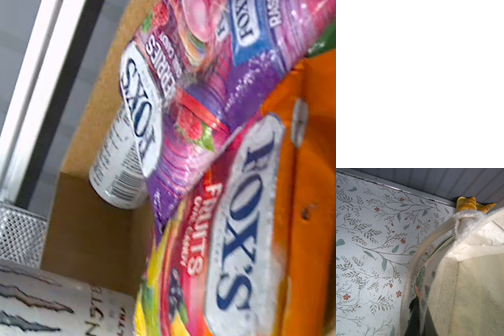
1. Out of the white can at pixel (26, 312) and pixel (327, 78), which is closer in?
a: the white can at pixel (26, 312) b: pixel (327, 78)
b
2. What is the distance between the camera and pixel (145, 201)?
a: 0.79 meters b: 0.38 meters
b
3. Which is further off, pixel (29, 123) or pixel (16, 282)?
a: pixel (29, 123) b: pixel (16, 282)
a
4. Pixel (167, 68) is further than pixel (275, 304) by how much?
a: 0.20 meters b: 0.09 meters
b
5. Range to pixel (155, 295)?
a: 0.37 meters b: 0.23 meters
b
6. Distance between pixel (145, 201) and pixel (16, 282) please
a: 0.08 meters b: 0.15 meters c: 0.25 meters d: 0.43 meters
b
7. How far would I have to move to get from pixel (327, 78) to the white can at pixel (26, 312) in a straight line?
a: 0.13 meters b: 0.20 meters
b
